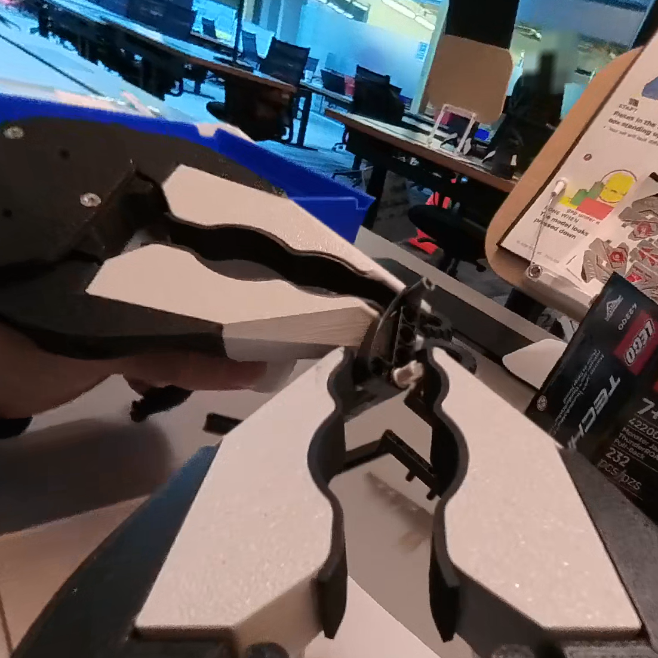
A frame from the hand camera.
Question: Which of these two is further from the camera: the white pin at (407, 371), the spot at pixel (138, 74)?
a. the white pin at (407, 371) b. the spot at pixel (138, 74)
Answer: b.

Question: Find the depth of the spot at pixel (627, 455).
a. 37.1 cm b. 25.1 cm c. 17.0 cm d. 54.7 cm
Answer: b.

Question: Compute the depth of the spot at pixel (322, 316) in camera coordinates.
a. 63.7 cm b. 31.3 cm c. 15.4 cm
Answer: c.

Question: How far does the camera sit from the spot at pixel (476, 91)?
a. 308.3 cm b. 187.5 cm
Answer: b.

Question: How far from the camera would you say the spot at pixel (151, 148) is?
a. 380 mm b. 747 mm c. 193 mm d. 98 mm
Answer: c.

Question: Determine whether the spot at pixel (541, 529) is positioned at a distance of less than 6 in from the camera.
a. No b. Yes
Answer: b.

